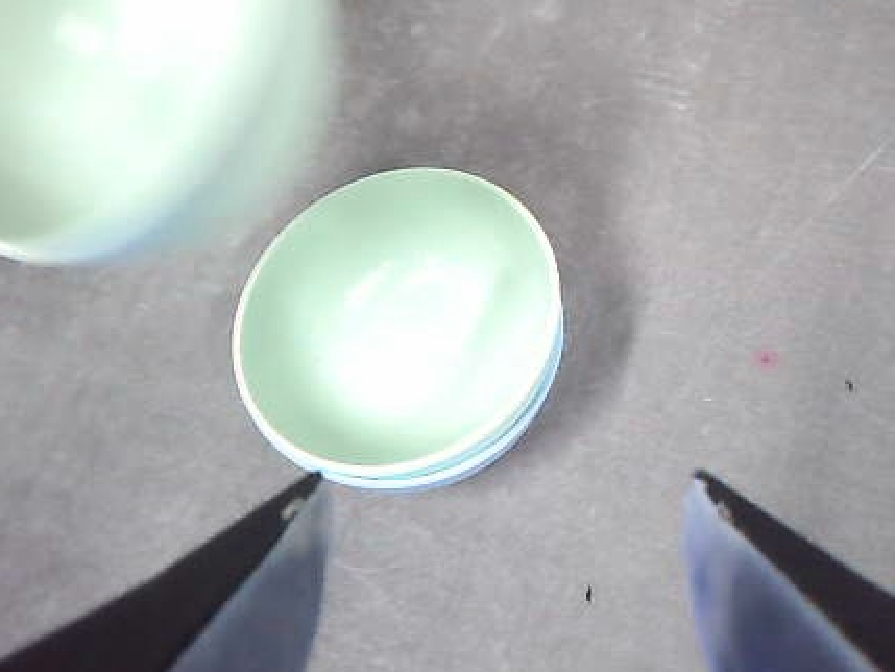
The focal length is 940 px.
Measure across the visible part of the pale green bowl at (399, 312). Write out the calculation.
True size: about 13.0 cm
Edge pixels: (245, 399), (549, 247)
Size in pixels = sqrt((549 - 245)^2 + (399 - 247)^2) = 340 px
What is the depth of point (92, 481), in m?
0.419
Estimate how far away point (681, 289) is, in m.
0.442
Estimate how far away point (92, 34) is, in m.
0.309
